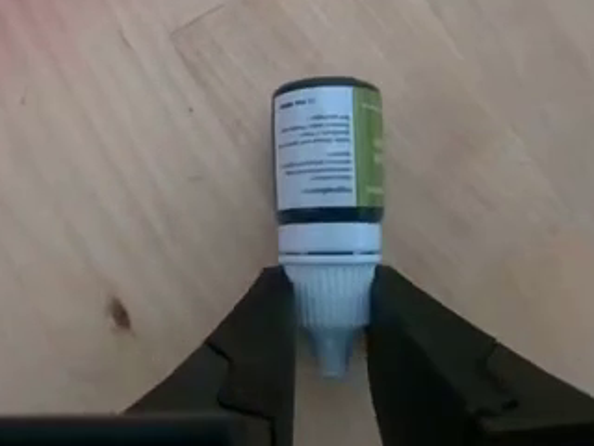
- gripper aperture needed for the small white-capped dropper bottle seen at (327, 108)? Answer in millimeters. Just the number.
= 17
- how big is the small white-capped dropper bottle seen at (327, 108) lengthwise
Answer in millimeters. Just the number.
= 49
